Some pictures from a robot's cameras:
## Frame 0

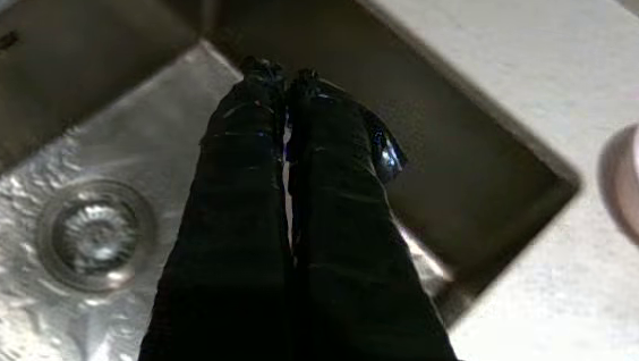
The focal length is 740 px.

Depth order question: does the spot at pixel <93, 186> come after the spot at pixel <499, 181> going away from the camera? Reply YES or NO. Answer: YES
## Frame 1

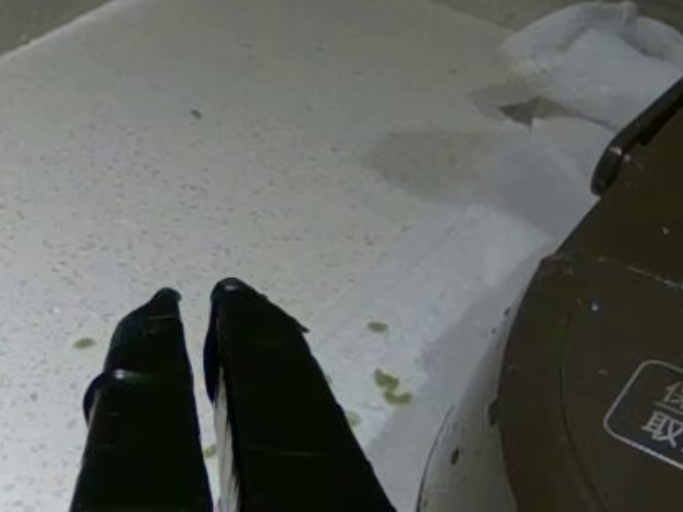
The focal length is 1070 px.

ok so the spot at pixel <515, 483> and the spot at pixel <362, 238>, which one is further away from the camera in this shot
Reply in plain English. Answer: Comparing how far the spot at pixel <515, 483> and the spot at pixel <362, 238> are from the camera, the farther is the spot at pixel <362, 238>.
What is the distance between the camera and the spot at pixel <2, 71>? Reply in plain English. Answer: From where the picture was taken, the spot at pixel <2, 71> is about 59.1 centimeters away.
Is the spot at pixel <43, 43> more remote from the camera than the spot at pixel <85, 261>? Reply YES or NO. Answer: YES
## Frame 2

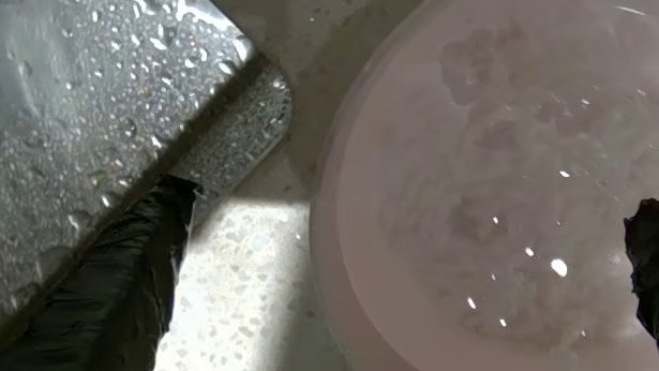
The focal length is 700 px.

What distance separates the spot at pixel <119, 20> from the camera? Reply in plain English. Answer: The depth of the spot at pixel <119, 20> is 17.7 centimeters.
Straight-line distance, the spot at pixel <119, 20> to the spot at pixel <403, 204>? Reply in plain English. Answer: The spot at pixel <119, 20> and the spot at pixel <403, 204> sit about 8.4 centimeters from each other.
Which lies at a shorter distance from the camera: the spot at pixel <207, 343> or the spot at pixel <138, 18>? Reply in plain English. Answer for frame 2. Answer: Checking the spot at pixel <207, 343> against the spot at pixel <138, 18>, the one with less depth is the spot at pixel <138, 18>.
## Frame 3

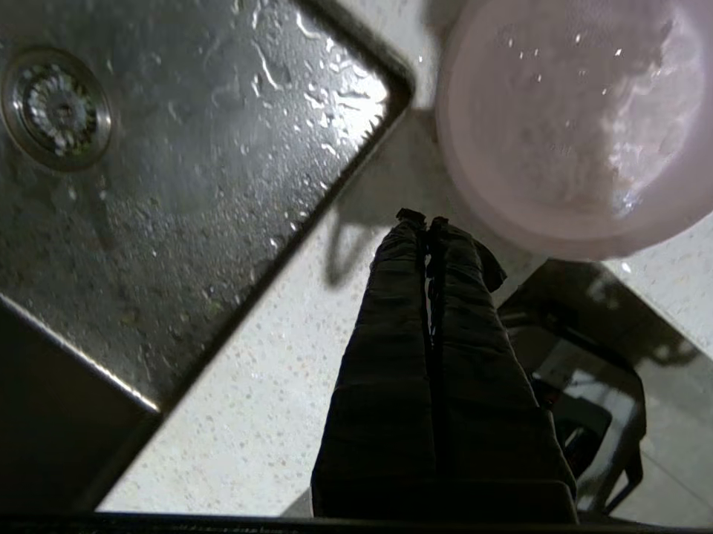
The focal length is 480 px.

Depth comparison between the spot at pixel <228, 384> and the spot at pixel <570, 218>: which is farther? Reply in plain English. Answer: Between the spot at pixel <228, 384> and the spot at pixel <570, 218>, the one lying at greater depth is the spot at pixel <228, 384>.
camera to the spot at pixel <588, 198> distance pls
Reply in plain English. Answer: Along the camera's viewing axis, the spot at pixel <588, 198> is 22.6 centimeters out.
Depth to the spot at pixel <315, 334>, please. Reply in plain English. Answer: The distance from the camera to the spot at pixel <315, 334> is 27.5 centimeters.
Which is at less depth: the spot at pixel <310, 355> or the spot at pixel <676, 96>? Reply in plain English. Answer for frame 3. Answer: Between the spot at pixel <310, 355> and the spot at pixel <676, 96>, the one more in the foreground is the spot at pixel <676, 96>.
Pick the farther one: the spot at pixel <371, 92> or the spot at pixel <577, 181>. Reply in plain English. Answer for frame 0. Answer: Of the spot at pixel <371, 92> and the spot at pixel <577, 181>, the one farther from the camera is the spot at pixel <371, 92>.
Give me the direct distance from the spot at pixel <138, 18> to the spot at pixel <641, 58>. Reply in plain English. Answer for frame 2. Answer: A straight line from the spot at pixel <138, 18> to the spot at pixel <641, 58> would be 12.2 centimeters long.
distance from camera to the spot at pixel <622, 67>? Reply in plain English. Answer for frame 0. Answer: By my estimate, the spot at pixel <622, 67> is 63.2 centimeters from the camera.
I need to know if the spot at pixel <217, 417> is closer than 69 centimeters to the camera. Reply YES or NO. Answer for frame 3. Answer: YES
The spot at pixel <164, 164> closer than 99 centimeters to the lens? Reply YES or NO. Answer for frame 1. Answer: YES
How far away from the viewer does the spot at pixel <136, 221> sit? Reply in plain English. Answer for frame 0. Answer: Along the camera's viewing axis, the spot at pixel <136, 221> is 71.8 centimeters out.
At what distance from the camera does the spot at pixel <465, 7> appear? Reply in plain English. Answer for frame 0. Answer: The depth of the spot at pixel <465, 7> is 63.5 centimeters.
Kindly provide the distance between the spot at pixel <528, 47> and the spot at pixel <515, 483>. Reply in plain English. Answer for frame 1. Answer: The Euclidean distance from the spot at pixel <528, 47> to the spot at pixel <515, 483> measures 45.2 centimeters.
